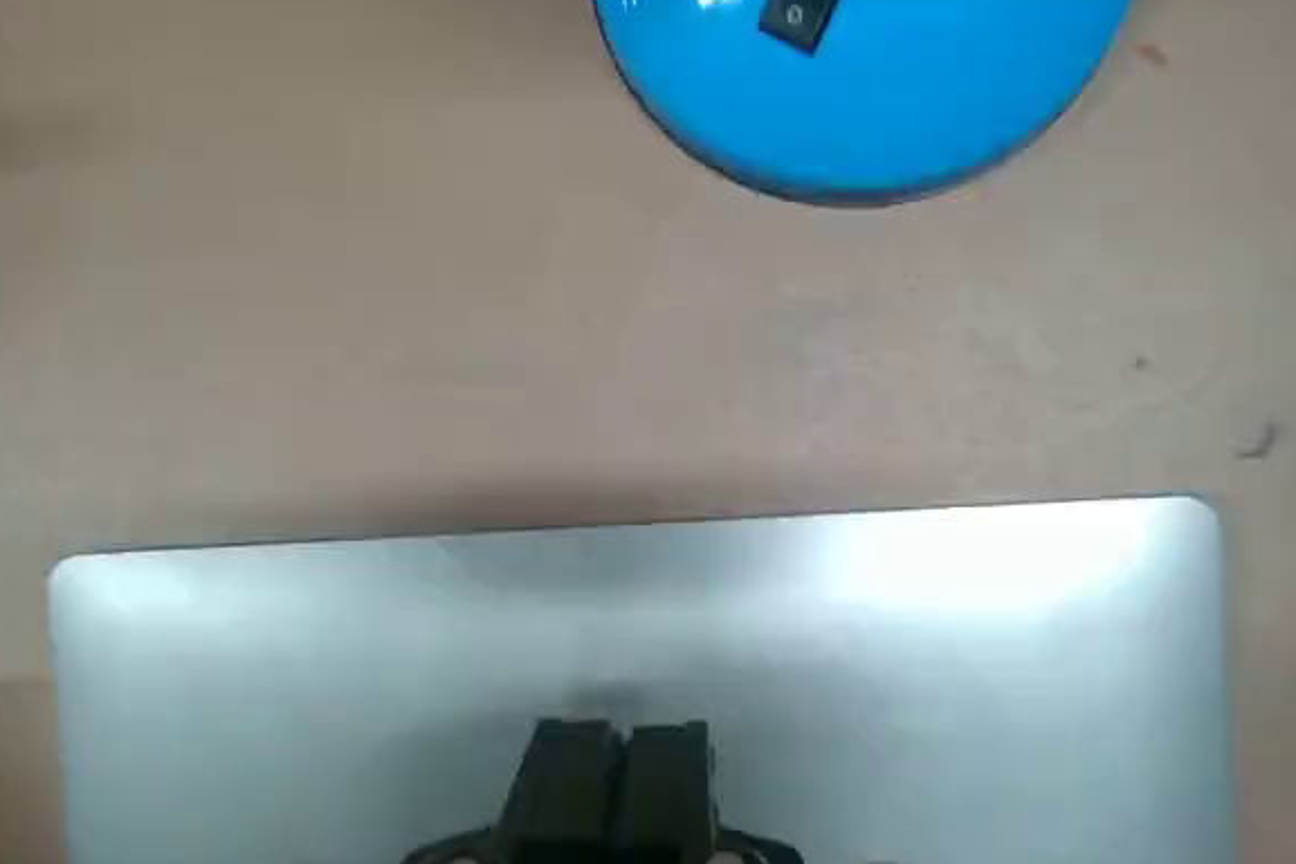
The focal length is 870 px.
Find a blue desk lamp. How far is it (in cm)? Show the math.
Location: (827, 75)
Endpoints: (623, 77), (1090, 77)
Size in the image = 1090 − 623 = 467 px
Physical size ≈ 11.4 cm
Depth = focal length × physical size / size in the image = 870 × 11.4 / 467 = 21.2 cm
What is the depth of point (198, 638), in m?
0.236
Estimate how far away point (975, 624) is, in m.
0.221
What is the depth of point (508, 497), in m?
0.232
